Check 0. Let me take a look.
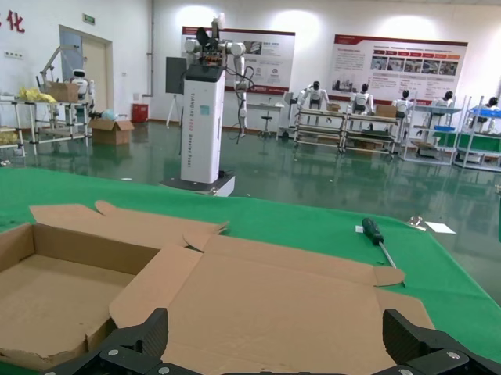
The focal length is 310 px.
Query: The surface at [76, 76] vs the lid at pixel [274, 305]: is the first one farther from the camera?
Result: yes
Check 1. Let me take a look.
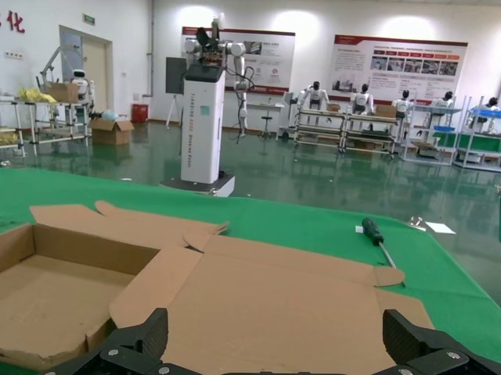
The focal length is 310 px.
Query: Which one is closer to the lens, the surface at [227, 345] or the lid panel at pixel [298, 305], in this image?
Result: the surface at [227, 345]
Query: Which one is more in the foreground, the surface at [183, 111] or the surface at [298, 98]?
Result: the surface at [183, 111]
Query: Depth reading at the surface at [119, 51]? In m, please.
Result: about 6.35 m
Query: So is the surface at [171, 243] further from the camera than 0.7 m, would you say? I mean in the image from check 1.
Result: no
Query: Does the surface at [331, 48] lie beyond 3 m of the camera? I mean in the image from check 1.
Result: yes
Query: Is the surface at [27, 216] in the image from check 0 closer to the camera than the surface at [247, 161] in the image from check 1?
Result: yes
